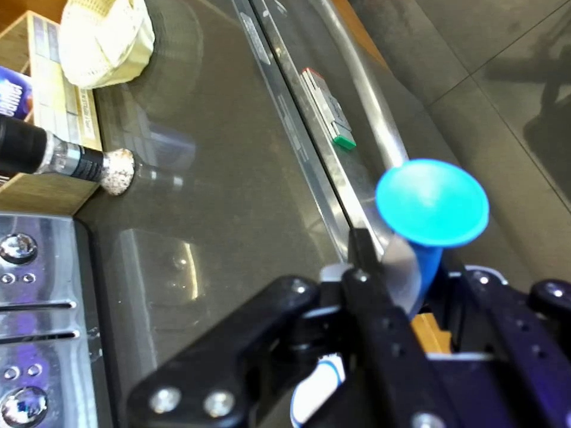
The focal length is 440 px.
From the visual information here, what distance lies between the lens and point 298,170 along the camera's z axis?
0.378 m

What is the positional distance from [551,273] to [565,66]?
0.515m

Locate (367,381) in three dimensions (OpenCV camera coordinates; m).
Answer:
(0.016, 0.034, 0.086)

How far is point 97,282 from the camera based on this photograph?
1.807 feet

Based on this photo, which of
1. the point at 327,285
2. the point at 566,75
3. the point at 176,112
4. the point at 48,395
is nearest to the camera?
the point at 327,285

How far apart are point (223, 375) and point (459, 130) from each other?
4.029 feet

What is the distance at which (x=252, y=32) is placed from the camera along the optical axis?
1.542 ft

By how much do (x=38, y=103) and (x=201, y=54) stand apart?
0.237 metres

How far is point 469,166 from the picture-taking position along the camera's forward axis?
1.145 m

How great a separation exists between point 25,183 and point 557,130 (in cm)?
109.9

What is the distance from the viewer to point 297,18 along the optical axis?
572 mm

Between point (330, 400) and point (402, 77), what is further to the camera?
point (402, 77)

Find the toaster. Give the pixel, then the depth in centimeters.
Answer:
(24, 322), 46.0 centimeters

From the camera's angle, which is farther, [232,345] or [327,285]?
[327,285]

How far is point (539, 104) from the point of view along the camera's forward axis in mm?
1059

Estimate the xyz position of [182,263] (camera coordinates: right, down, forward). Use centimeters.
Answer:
(-10.6, 5.1, 46.3)

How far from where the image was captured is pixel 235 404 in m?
0.085

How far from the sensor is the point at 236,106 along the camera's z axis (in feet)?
1.474
